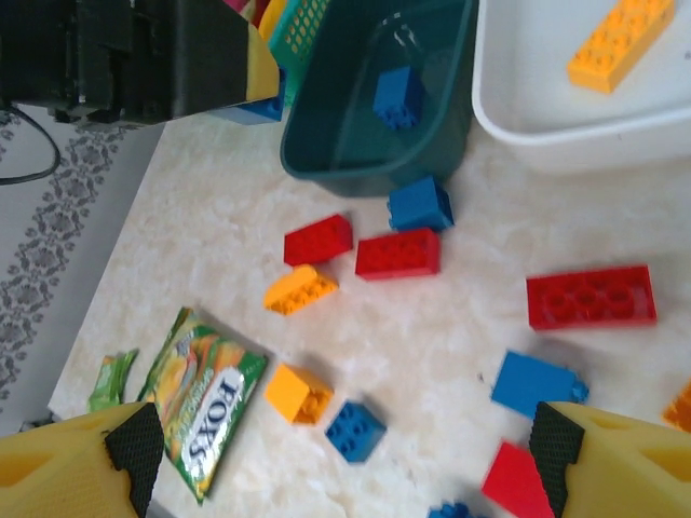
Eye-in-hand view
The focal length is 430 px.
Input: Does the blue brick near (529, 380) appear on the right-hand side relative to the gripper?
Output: yes
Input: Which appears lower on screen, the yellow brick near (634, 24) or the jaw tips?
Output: In the picture, the jaw tips appear lower than the yellow brick near (634, 24).
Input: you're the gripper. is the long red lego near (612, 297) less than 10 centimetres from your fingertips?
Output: no
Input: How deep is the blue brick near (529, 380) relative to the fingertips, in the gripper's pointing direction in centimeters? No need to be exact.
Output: The remaining forward travel before the fingers are even with the blue brick near (529, 380) is 11 centimetres.
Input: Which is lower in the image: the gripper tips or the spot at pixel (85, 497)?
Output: The spot at pixel (85, 497) is lower in the image.
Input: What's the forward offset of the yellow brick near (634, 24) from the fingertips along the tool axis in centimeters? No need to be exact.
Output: The gripper's remaining advance to be level with the yellow brick near (634, 24) is 25 centimetres.
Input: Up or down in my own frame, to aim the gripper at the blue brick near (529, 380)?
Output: To aim directly at the blue brick near (529, 380), the end effector must shift, in its own frame, down.
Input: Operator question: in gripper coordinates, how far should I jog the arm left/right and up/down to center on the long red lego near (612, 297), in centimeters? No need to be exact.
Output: The sideways and vertical offset from the gripper's axis to the long red lego near (612, 297) is 15 centimetres to the right and 5 centimetres down.
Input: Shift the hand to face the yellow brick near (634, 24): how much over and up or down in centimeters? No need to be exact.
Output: In the plane at right angles to the fingers, the tool must move to align with the yellow brick near (634, 24) by 19 centimetres to the right and 9 centimetres up.
